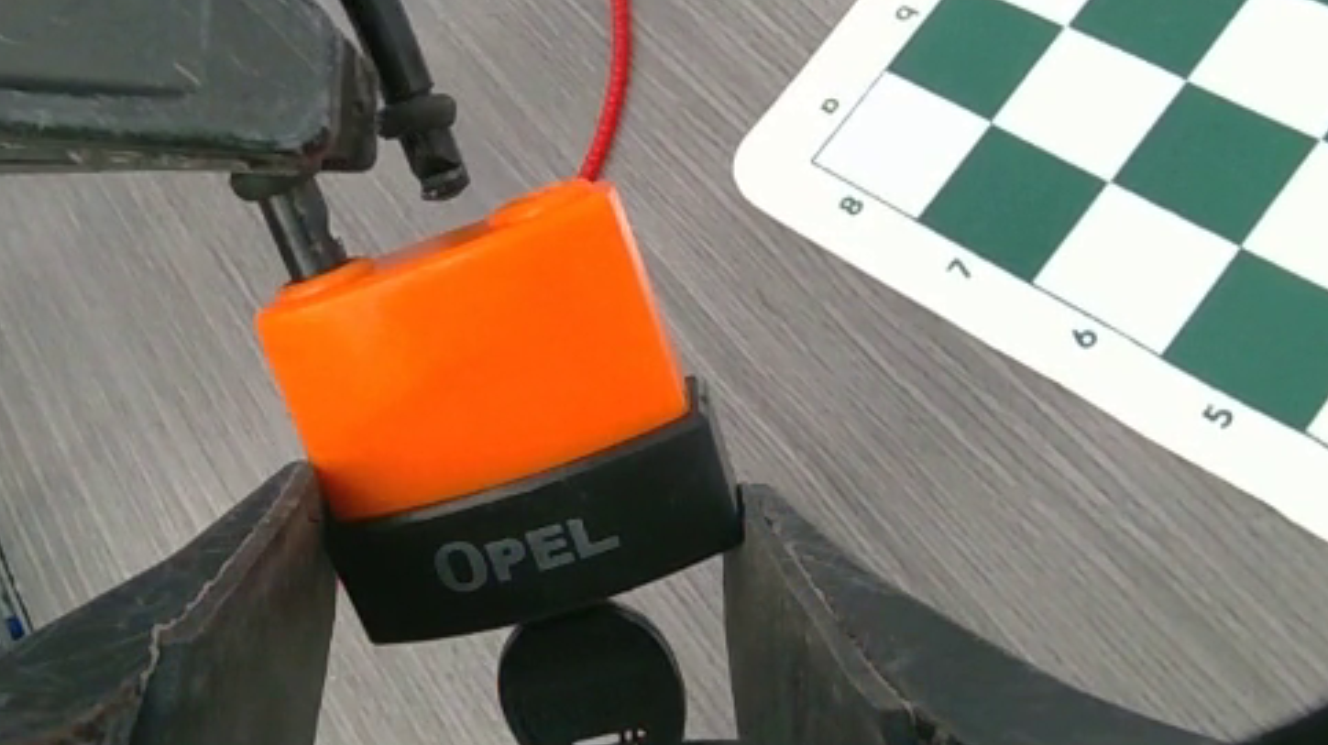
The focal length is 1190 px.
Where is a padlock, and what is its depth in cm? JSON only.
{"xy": [496, 408], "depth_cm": 12.6}
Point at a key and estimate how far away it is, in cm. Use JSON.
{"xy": [595, 691], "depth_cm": 13.9}
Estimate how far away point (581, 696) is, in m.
0.140
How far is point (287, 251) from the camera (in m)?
0.132
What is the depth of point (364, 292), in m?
0.124
